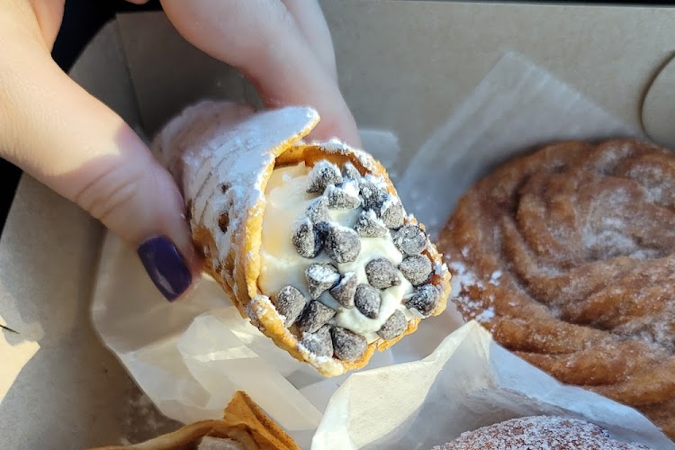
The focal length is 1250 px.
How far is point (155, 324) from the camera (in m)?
0.313
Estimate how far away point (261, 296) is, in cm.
24.7
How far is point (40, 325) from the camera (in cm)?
29.1
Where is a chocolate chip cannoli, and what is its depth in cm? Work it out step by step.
Location: (303, 233)
Edges: (180, 114), (407, 333)
Size in pixels = sqrt((407 - 180)**2 + (333 - 114)**2) = 315 px
True size ~ 6.5 cm
Depth = focal length * true size / size in pixels = 1250 * 6.5 / 315 = 25.8 cm
